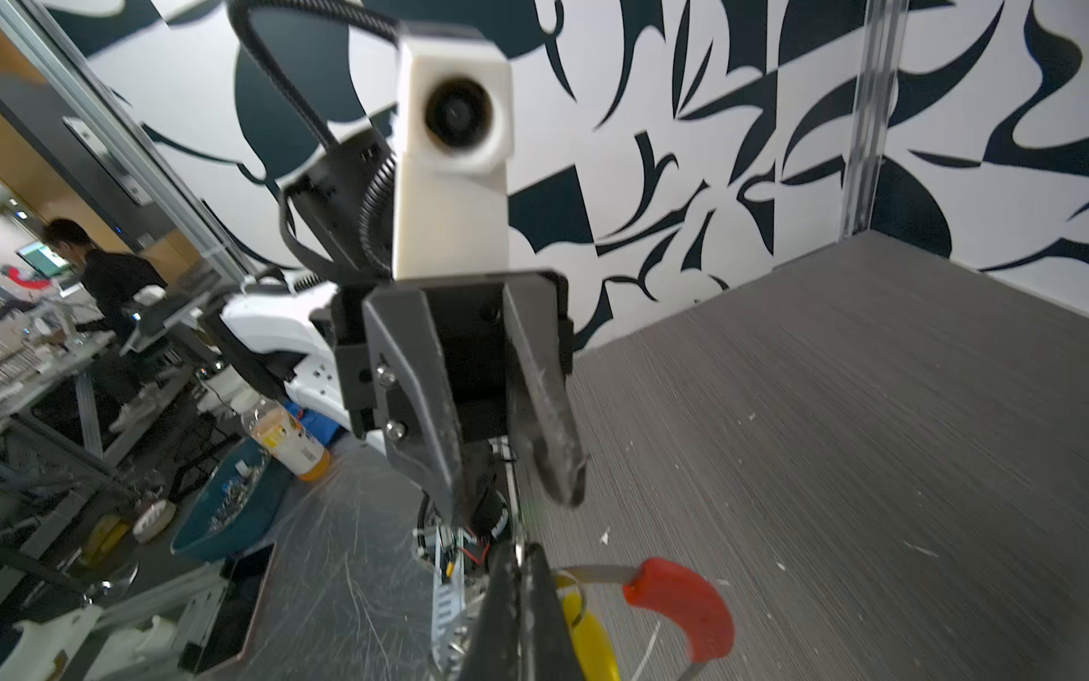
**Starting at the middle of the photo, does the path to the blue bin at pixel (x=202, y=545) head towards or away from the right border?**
Away from.

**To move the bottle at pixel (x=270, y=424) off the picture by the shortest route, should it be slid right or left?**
Left.

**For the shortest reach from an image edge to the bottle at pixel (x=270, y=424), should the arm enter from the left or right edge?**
Left.

